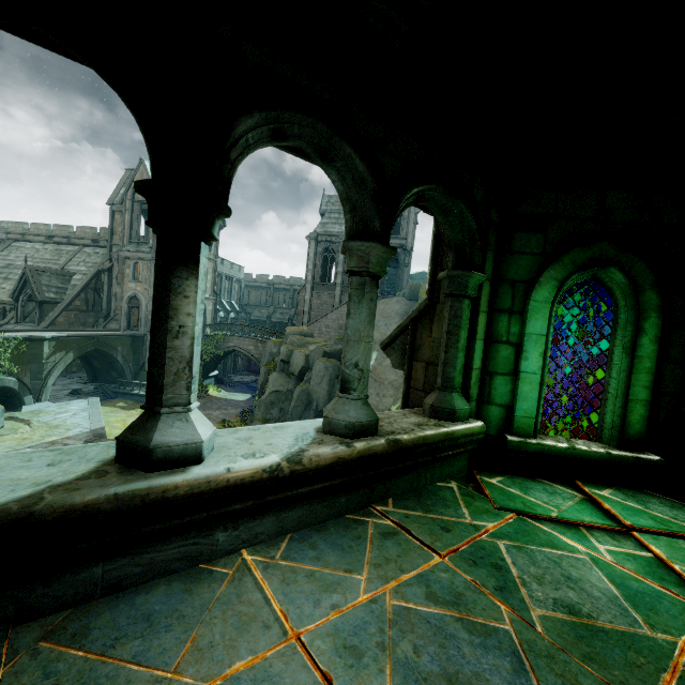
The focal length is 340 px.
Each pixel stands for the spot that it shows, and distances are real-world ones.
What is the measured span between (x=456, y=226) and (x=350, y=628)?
3.25 meters

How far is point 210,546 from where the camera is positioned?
6.78 ft

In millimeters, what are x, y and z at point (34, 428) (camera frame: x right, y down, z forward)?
(-17758, 4972, 19766)

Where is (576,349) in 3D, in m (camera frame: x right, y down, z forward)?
(7.44, 0.22, 10.89)

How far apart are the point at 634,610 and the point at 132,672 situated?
268 cm

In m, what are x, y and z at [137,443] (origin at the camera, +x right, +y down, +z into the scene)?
(-1.08, 0.53, 1.81)

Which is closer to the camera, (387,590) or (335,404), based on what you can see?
(387,590)

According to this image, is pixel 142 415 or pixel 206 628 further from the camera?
pixel 142 415

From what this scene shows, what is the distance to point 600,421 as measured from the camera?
3.76 m

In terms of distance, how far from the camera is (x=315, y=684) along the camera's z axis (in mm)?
1426

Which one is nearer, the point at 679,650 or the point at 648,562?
the point at 679,650

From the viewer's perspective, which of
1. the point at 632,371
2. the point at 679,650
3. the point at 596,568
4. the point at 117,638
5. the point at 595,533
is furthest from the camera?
the point at 632,371

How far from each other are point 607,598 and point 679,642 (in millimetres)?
322

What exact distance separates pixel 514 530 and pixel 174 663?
2451mm

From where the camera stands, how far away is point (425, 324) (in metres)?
4.04

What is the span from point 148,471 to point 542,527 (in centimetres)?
298

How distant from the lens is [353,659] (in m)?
1.53

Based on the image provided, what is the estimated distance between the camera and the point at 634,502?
328 cm

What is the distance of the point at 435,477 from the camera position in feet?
11.1

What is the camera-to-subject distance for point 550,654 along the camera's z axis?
5.46 feet

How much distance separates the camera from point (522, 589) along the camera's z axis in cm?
210

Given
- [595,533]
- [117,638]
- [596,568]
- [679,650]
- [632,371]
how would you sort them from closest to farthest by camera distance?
[117,638], [679,650], [596,568], [595,533], [632,371]

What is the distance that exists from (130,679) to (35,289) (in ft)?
134
